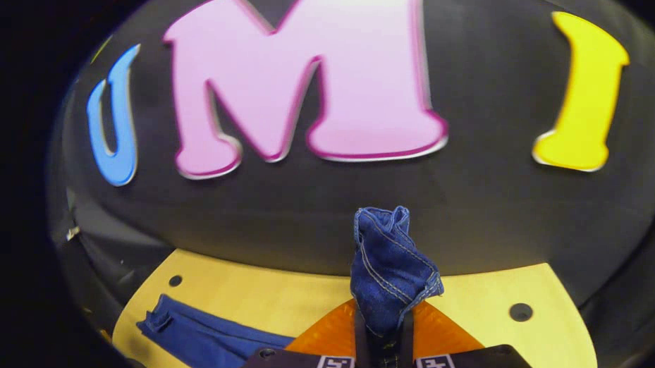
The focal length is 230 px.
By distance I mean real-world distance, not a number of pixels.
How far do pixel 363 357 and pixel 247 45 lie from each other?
1.059 feet

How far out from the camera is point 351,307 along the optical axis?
0.108 metres

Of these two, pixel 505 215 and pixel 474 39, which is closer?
pixel 474 39

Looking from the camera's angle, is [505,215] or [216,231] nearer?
[505,215]

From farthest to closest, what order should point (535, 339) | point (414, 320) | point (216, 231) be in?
1. point (216, 231)
2. point (535, 339)
3. point (414, 320)

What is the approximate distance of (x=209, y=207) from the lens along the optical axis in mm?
386

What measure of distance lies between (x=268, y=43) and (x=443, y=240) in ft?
1.315

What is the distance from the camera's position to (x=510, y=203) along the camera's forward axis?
25.2 centimetres

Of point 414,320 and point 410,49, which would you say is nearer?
point 414,320

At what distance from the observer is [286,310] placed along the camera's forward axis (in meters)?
0.311

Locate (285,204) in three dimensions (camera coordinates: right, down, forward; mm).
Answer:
(-65, 35, 339)

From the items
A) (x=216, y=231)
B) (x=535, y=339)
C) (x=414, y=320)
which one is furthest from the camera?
(x=216, y=231)

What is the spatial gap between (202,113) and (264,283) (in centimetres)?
33.8

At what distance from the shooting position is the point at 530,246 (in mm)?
280

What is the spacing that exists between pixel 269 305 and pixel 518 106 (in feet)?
1.615

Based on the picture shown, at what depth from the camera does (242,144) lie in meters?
0.290

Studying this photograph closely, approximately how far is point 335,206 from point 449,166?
168 millimetres

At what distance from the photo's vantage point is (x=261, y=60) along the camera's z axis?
222 millimetres

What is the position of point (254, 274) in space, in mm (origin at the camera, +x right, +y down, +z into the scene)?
(-154, 197, 401)

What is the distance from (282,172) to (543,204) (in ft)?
1.352

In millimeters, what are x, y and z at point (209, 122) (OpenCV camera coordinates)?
(-169, -98, 277)

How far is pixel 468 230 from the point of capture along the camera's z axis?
29.4cm

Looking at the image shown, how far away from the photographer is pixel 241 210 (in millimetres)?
369
